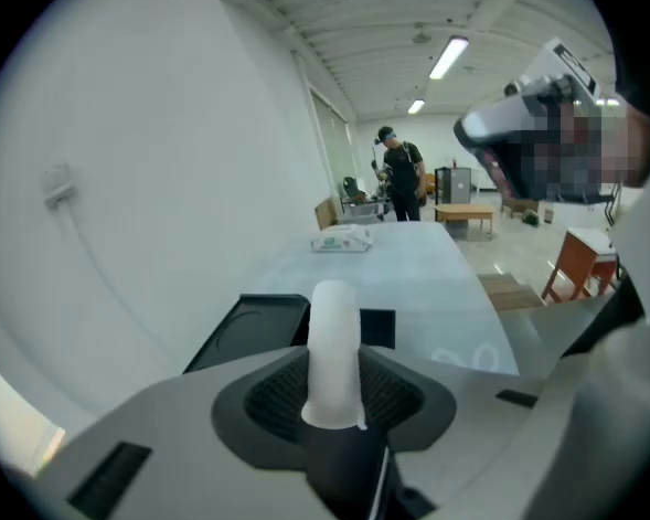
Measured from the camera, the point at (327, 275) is 42 centimeters away.
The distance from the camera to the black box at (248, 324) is 23 centimeters.
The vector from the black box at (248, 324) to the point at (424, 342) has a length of 26 centimeters.
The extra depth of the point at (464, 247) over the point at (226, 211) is 113 centimeters.
